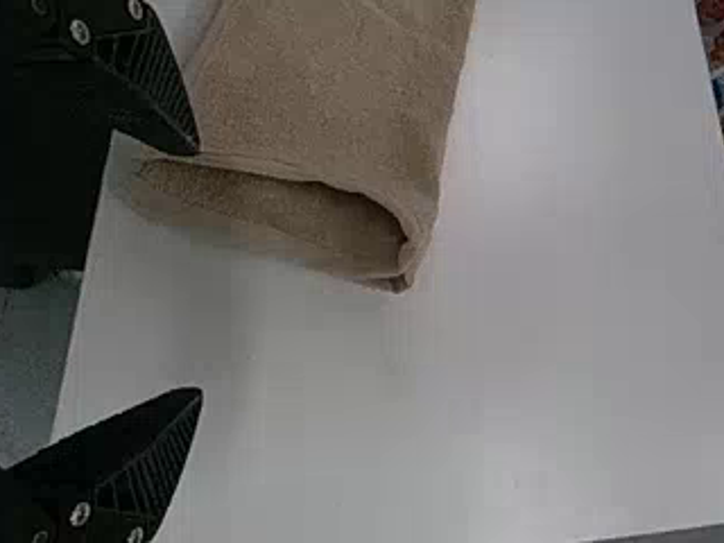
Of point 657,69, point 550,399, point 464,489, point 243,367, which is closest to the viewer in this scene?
point 243,367

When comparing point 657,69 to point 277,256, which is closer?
point 277,256

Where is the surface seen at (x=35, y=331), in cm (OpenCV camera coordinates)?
(-71.9, 13.2, 112.1)

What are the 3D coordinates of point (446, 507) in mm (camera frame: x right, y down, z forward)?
(50, 140, 288)

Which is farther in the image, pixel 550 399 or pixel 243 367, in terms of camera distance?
pixel 550 399

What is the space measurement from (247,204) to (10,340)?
108.8 centimetres

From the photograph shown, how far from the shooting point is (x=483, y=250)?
0.349 meters

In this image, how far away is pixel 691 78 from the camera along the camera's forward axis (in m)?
0.544

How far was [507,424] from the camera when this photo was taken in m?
0.321

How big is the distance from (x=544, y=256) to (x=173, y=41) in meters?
0.291

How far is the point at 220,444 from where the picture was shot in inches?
9.73

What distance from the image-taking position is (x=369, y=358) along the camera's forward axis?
0.957ft

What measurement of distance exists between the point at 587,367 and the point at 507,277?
0.096 metres

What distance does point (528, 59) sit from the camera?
42.5 cm

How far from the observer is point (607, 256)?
40.4 centimetres

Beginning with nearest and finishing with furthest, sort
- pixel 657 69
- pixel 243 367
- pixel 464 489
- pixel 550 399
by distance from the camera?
pixel 243 367 → pixel 464 489 → pixel 550 399 → pixel 657 69

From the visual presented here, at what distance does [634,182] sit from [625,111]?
0.254 ft

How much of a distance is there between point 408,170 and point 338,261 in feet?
0.261

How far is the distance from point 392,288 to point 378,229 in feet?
0.124

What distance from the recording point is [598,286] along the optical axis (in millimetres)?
390

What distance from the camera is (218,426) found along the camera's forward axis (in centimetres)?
24.9

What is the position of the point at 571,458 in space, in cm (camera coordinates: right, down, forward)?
(14.7, 13.1, 33.6)

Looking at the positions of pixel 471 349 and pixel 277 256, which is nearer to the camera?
pixel 277 256
